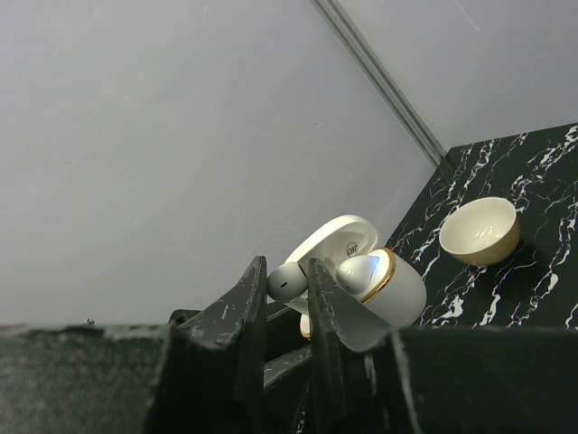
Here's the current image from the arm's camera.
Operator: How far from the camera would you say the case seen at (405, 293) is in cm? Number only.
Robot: 13.5
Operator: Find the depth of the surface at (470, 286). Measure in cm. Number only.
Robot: 53.7
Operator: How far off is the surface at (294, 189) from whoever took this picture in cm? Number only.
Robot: 72.4
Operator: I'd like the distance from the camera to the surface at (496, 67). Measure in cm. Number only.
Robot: 63.6
